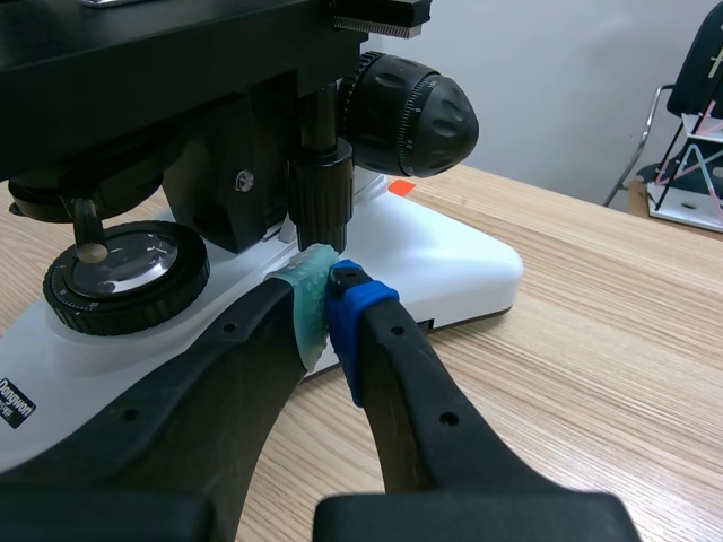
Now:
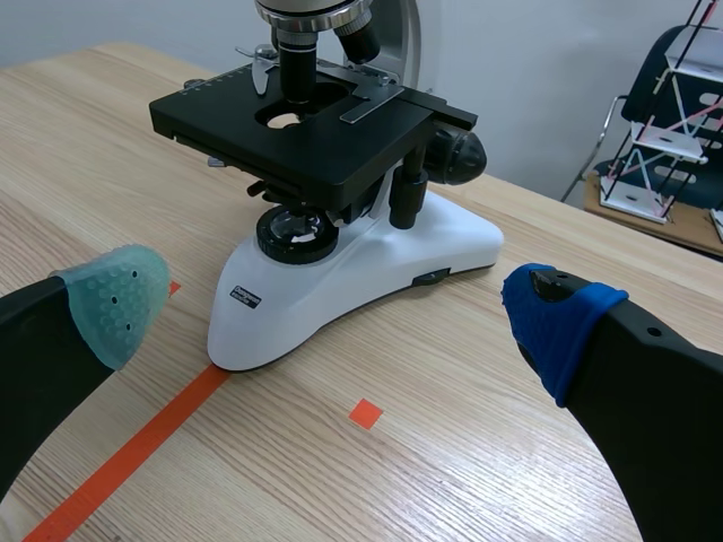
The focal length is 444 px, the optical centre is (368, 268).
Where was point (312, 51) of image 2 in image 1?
out of view
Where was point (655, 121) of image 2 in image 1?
[714, 109]
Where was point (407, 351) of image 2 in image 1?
[348, 481]
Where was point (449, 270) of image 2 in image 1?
[431, 323]
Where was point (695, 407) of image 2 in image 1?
on the gripper
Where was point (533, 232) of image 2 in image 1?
[571, 252]
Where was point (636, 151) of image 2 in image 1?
[693, 148]
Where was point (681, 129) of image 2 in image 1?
out of view
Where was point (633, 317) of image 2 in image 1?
on the gripper
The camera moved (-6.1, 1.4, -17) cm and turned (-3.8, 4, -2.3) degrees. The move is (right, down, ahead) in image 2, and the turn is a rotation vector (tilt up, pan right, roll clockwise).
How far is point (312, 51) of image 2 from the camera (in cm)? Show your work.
In image 1: out of view, so can't triangulate
Estimated depth ~ 26.3 cm
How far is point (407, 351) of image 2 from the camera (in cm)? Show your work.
In image 1: (348, 481)
Lens distortion: small
Corrected for the turn = (348, 481) rotated by (3.8, -4, 2.3) degrees = (310, 445)
Shift in x = 310 - 407 = -97 px
Pixels from centre = 310 - 368 = -58 px
Depth = (focal length * move right - pixels from centre * move ahead) / shift = (444 * (-6.1) - (-58) * (-17)) / (-97) = (-2708.4 - 986) / (-97) = -3694.4 / (-97) = 38.1 cm
